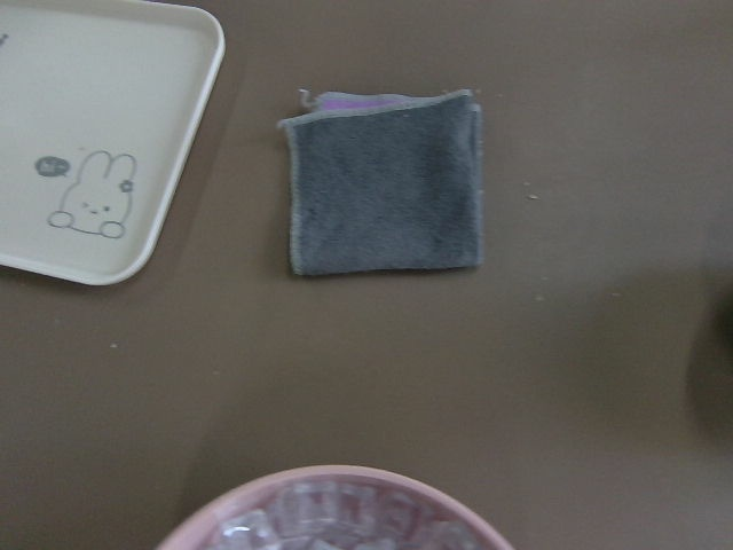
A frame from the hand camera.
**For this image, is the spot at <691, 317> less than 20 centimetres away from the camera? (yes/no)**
No

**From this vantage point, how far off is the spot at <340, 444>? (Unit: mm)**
Approx. 324 millimetres

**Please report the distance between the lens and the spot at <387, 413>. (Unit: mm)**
Approx. 326 millimetres

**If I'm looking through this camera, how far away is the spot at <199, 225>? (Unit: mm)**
Approx. 370 millimetres

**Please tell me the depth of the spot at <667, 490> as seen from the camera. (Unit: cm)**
Approx. 30.0 centimetres

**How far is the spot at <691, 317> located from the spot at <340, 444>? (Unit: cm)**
Approx. 22.7 centimetres

